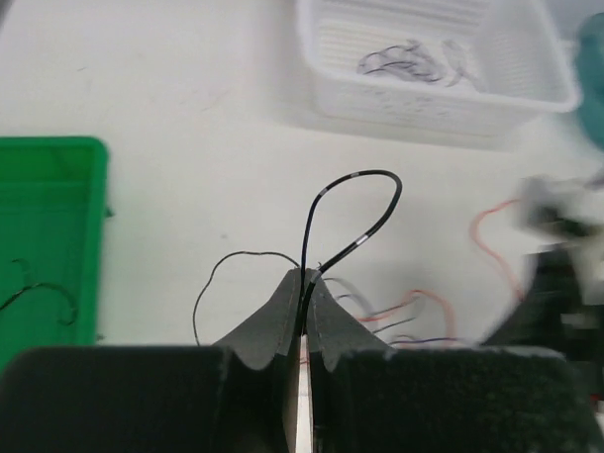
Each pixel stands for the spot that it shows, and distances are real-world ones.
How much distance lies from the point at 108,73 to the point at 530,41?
1.911 ft

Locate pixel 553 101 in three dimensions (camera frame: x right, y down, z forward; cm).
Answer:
(31.7, -15.8, 48.2)

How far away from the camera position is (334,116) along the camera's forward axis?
1.683 feet

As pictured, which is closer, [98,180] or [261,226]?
[98,180]

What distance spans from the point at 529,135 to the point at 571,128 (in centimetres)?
8.6

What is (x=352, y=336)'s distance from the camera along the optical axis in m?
0.082

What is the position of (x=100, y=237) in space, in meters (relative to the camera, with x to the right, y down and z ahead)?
(-0.176, 0.010, 0.339)

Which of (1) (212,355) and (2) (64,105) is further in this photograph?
(2) (64,105)

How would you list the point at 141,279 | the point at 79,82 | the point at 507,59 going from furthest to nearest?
the point at 507,59 > the point at 79,82 > the point at 141,279

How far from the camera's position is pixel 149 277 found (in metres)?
0.391

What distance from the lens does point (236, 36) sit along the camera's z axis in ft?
1.826

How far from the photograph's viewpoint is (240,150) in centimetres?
47.4

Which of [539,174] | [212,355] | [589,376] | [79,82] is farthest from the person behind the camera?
[539,174]

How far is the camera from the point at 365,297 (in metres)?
0.418

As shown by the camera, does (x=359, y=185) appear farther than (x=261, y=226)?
Yes

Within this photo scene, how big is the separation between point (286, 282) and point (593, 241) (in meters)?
0.231

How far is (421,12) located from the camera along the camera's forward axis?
0.607 metres

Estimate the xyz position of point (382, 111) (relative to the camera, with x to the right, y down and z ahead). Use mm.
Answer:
(99, -141, 477)

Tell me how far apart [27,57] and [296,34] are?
0.354 metres

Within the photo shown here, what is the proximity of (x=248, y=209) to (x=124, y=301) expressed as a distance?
6.25 inches

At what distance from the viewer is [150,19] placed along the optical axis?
0.545 m

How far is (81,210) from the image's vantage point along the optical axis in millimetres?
405

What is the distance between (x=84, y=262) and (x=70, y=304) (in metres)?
0.068
